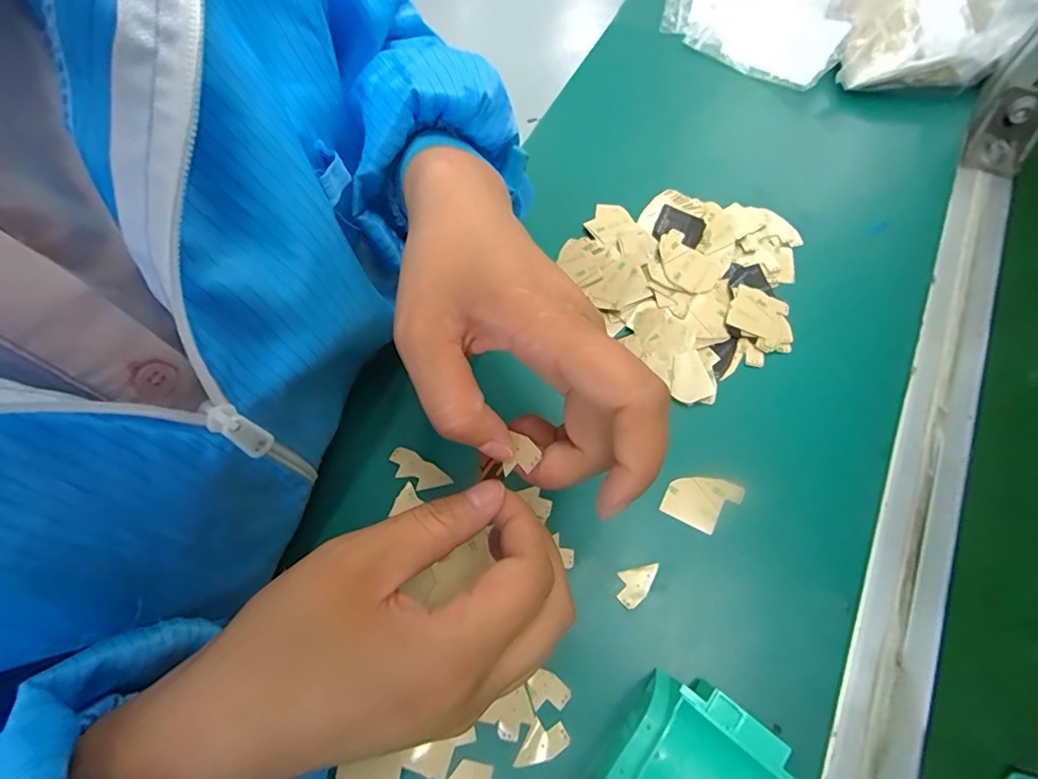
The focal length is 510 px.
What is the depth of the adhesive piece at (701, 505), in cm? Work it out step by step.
Opposite edges: (659, 509), (745, 490)
True span ≈ 4.8 cm
Apparent span = √((745 - 659)² + (509 - 490)²) = 88 px
Distance = focal length × true span / apparent span = 510 × 4.8 / 88 = 27.8 cm
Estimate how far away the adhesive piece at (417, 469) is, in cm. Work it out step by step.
Opposite edges: (393, 450), (448, 485)
True span ≈ 3.7 cm
Apparent span = √((448 - 393)² + (485 - 450)²) = 65 px
Distance = focal length × true span / apparent span = 510 × 3.7 / 65 = 29.0 cm
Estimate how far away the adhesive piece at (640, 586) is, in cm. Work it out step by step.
Opposite edges: (634, 568), (634, 609)
True span ≈ 2.1 cm
Apparent span = 609 - 568 = 41 px
Distance = focal length × true span / apparent span = 510 × 2.1 / 41 = 26.1 cm
